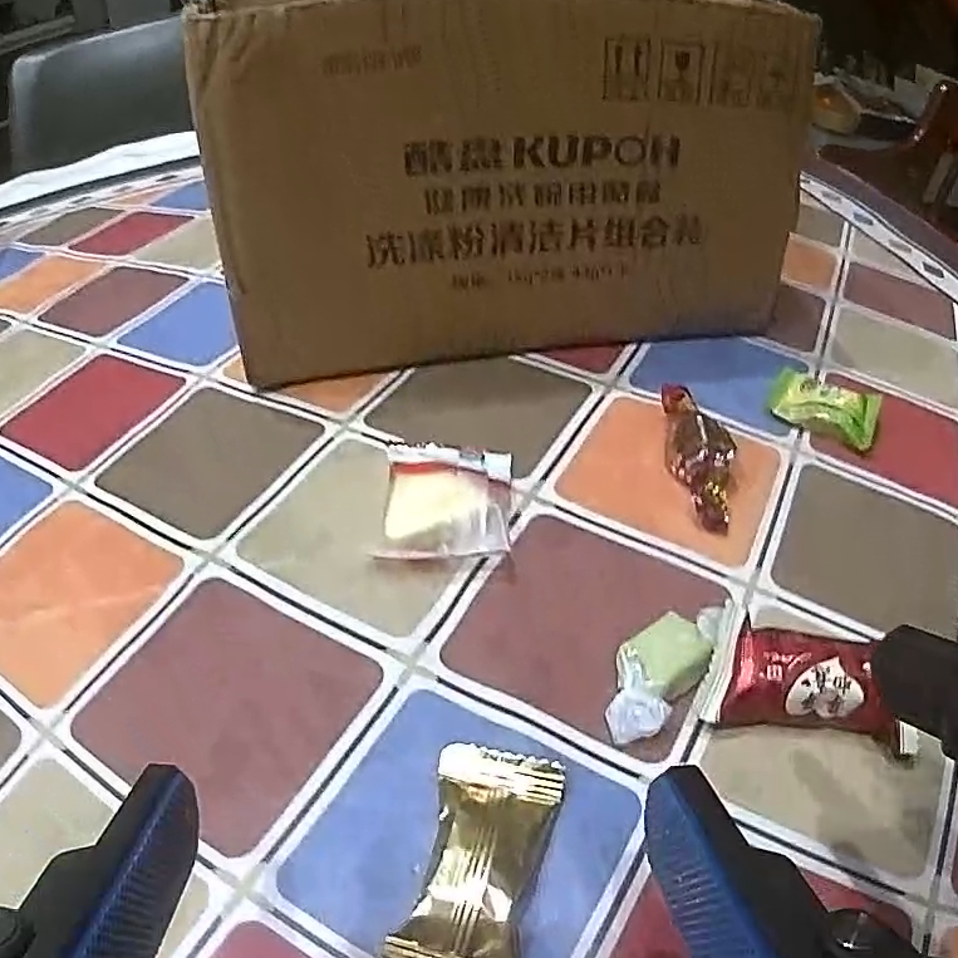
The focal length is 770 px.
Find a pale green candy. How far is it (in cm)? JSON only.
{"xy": [663, 659], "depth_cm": 19.2}
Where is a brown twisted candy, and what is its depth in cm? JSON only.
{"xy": [701, 465], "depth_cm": 23.7}
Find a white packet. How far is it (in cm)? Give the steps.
Position in the image: (443, 515)
Edges: (385, 498), (513, 513)
Apparent span = sqrt((513 - 385)^2 + (513 - 498)^2) = 129 px
Real span ≈ 3.9 cm
Depth = focal length * real span / apparent span = 770 * 3.9 / 129 = 23.3 cm
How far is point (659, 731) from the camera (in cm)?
18.9
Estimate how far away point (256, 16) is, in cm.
18.9
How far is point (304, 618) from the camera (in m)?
0.221
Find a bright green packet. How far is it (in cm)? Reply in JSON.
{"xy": [826, 408], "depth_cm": 26.2}
